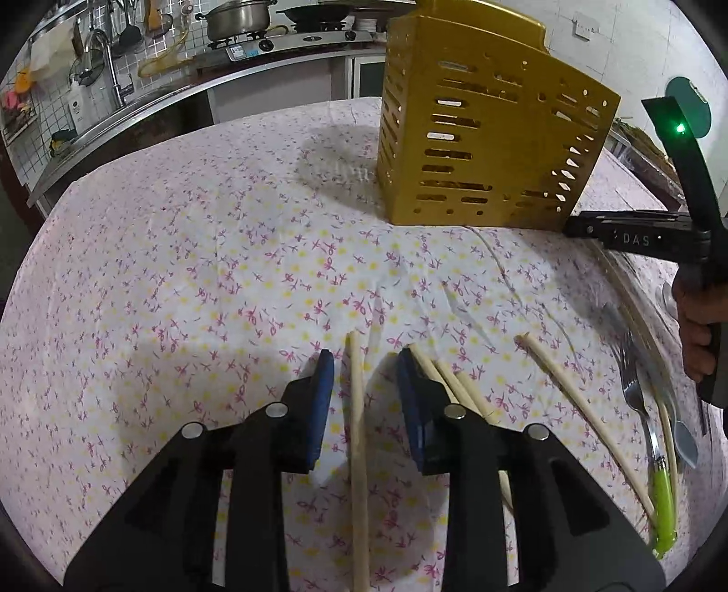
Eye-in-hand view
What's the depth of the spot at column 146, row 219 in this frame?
Close to 6.9 in.
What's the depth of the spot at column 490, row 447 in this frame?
Close to 2.4 in.
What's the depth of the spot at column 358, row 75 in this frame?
Close to 37.4 in.
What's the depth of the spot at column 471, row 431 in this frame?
Close to 2.7 in.
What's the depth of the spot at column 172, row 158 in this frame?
Close to 9.4 in.
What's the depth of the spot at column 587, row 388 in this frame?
Close to 4.5 in.
